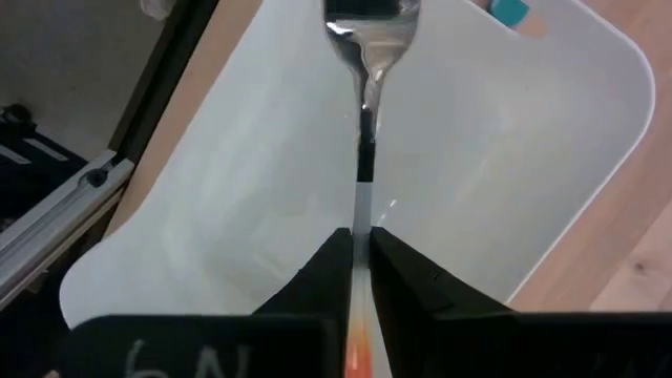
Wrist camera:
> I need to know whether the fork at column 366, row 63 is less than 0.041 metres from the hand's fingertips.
nope
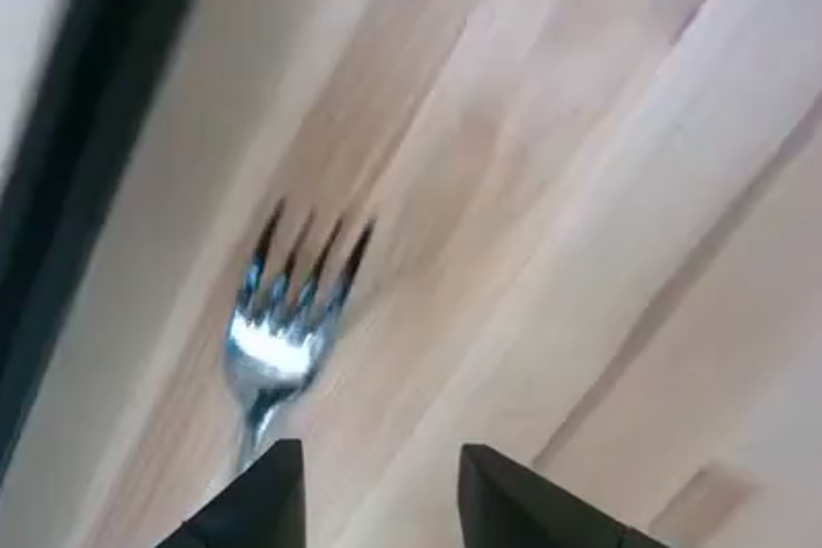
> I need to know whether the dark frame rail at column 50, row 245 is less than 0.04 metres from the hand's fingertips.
nope
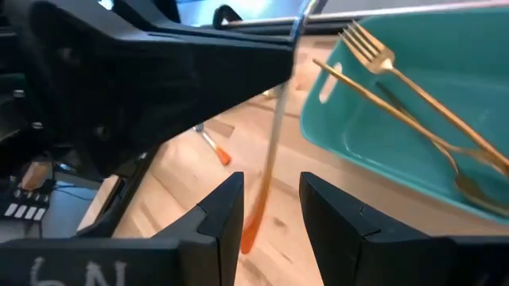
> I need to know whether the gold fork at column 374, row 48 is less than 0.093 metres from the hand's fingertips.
nope
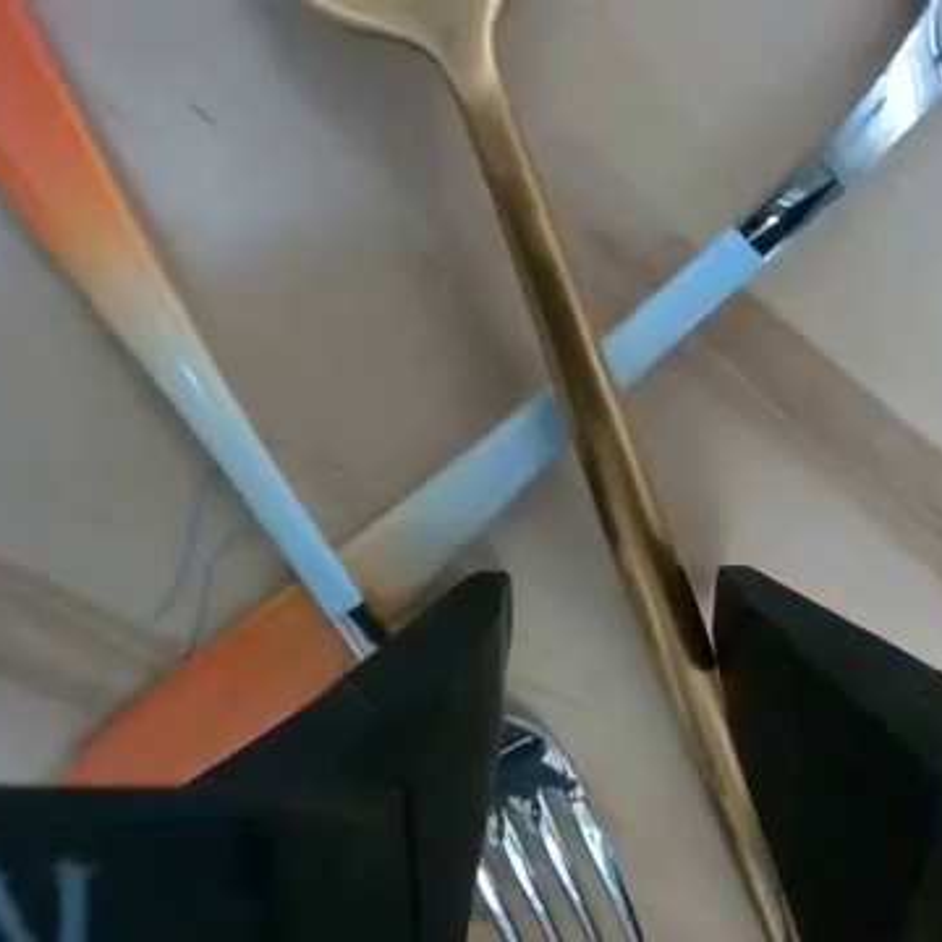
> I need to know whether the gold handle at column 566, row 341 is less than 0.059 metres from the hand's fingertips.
yep
